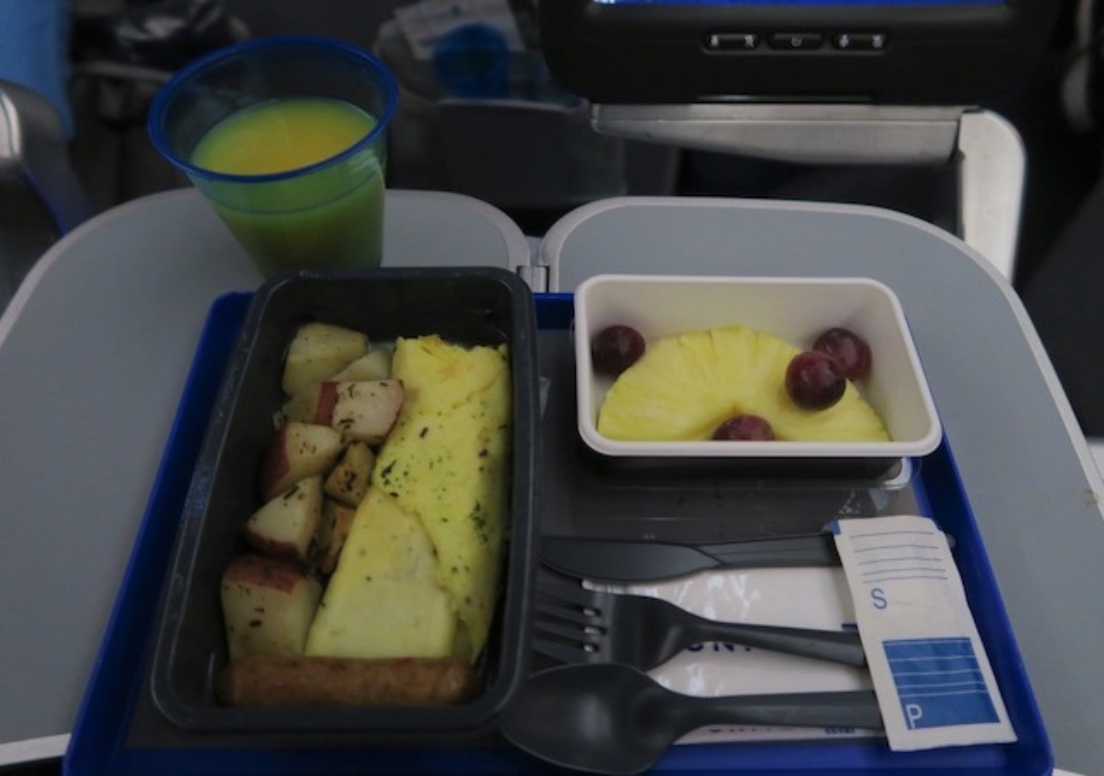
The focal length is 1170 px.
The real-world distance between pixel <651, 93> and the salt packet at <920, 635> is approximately 256 mm.
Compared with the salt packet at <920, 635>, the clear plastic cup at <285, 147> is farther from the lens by 90 mm.
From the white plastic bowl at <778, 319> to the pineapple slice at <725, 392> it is 43 mm.
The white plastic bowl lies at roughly 441 mm from the camera.
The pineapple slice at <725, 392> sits 417 mm from the camera.
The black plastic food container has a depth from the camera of 372 mm.
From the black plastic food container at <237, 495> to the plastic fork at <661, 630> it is 141 mm.
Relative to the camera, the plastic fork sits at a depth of 366 mm.
